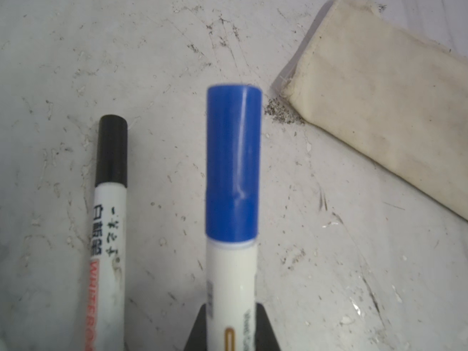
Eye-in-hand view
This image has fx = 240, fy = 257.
<question>To bring the black pen cap @ column 112, row 139 toward the blue pen cap @ column 234, row 102, should the gripper drag it rightward in the image?
A) yes
B) no</question>
<answer>A)</answer>
<question>Suppose the robot is aiming for the black pen cap @ column 112, row 139 but is positioned above the blue pen cap @ column 234, row 102 by mistake. To fix this, should it move left or right?
A) left
B) right</question>
<answer>A)</answer>
<question>Suppose one were moved onto the camera's line of sight to the other, both keeping their distances. Which of the blue pen cap @ column 234, row 102 or the black pen cap @ column 112, row 139 would be blocked?
A) the blue pen cap
B) the black pen cap</question>
<answer>B)</answer>
<question>Advising a photographer using on-camera flash on two matching objects: which risks being underexposed, the blue pen cap @ column 234, row 102 or the black pen cap @ column 112, row 139?
A) the blue pen cap
B) the black pen cap</question>
<answer>B)</answer>
